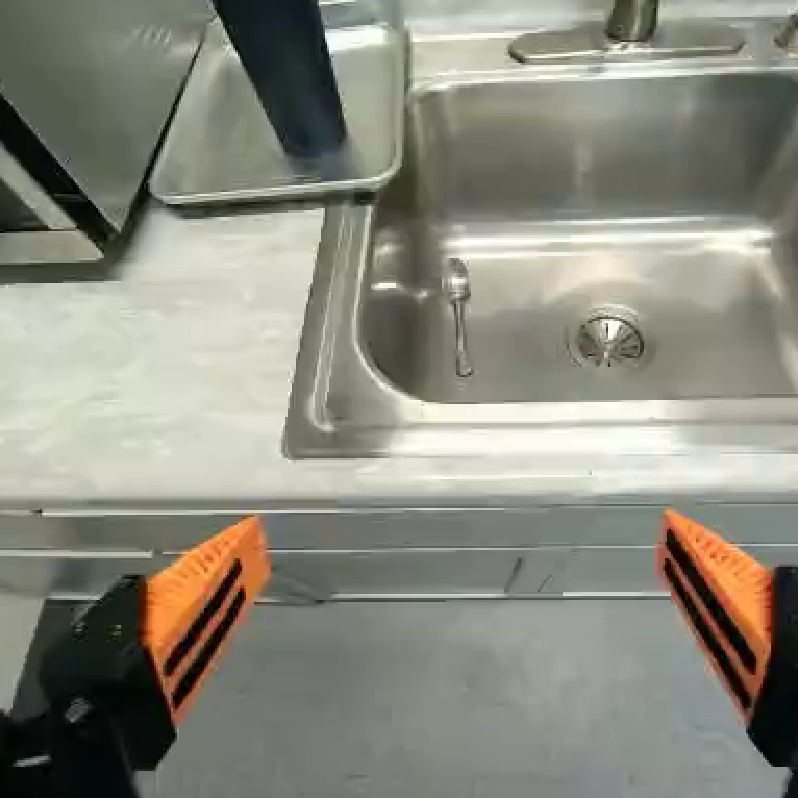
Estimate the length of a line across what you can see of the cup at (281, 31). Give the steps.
Physical span ≈ 7.5 cm
Edges: (238, 51), (320, 14)
Span in the image = sqrt((320 - 238)^2 + (51 - 14)^2) = 90 px
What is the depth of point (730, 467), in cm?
34.1
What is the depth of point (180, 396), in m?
0.39
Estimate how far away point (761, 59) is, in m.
0.54
